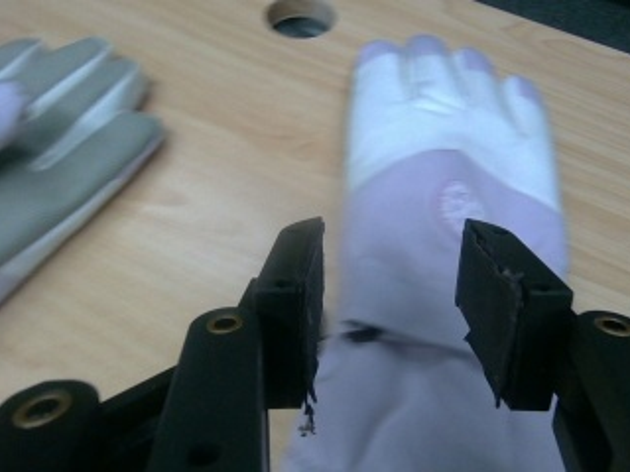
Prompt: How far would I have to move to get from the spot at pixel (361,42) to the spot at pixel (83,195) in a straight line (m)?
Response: 0.20 m.

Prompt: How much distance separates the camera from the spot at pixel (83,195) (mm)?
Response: 206 mm.

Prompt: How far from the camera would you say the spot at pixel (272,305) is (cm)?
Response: 8 cm.

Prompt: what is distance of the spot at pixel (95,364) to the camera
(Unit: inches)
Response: 7 in.

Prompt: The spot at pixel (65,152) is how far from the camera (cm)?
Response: 21 cm.

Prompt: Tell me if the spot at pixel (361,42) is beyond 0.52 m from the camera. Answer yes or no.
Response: No.

